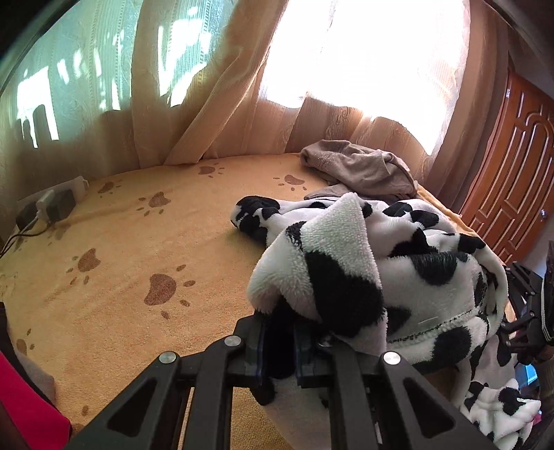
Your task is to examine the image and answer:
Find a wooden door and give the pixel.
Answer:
[512, 165]

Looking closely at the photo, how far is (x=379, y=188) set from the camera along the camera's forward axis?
39.9 centimetres

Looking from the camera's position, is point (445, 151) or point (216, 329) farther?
point (445, 151)

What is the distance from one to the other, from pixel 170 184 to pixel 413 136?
76.6 cm

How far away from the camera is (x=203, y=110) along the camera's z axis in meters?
0.309

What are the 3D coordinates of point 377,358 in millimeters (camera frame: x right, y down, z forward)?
(37, 44, 67)

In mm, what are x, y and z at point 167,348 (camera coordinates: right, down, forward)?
(-103, 96, 160)

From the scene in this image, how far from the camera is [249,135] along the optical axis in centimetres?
44.7

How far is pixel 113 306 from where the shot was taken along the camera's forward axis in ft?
0.573

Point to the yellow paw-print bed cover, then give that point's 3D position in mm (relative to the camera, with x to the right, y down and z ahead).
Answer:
(145, 249), at (-176, 6, 241)

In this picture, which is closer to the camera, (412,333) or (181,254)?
(412,333)

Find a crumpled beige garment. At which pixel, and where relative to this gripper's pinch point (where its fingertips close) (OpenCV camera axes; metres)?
[360, 169], offset (0.170, -0.192, 0.274)

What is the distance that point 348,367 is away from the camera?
0.199 ft

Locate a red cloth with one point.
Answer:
(24, 405)

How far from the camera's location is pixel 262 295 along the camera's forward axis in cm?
8.7

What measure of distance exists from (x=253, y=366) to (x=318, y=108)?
1.857ft

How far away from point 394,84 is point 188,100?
0.581m

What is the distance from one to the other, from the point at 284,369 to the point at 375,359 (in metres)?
0.041

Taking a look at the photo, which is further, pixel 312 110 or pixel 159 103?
pixel 312 110

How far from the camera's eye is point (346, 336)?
0.240 feet

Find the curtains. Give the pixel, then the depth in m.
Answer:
(215,86), 0.279 m

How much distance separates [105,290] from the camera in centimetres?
18.5
